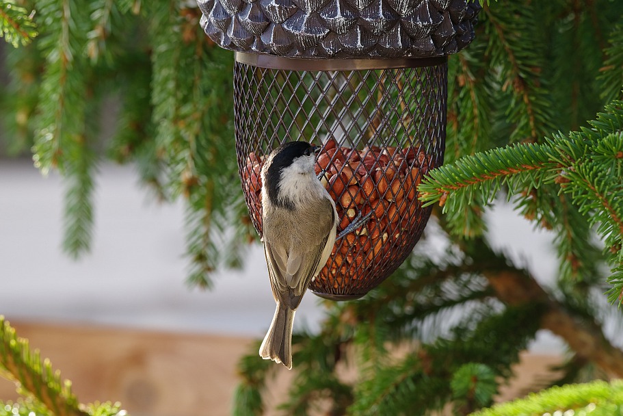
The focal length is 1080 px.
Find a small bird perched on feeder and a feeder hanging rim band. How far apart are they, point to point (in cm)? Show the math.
Small bird perched on feeder: at (294, 236), depth ≈ 60.1 cm
Feeder hanging rim band: at (334, 63), depth ≈ 53.6 cm
Difference across the image ≈ 9.0 cm
Depth difference = 60.1 − 53.6 = 6.5 cm
Straight-line distance = √(difference across the image² + depth difference²) = √(9.0² + 6.5²) = 11.1 cm
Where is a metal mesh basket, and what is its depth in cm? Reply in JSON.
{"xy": [351, 154], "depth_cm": 57.6}
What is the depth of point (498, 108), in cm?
66.8
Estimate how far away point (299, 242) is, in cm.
59.9
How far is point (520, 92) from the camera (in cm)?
60.0
